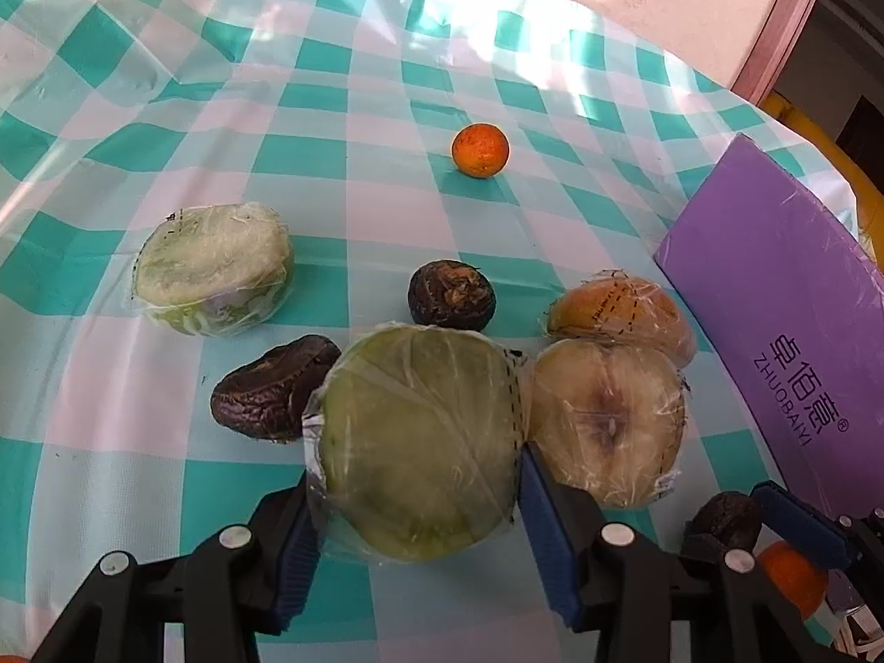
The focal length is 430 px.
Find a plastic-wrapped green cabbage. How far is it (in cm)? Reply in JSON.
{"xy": [413, 429], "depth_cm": 9.8}
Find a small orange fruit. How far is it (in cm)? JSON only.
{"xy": [478, 151], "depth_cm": 25.4}
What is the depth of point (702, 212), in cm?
23.6
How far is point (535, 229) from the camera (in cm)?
25.4
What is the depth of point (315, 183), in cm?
22.4
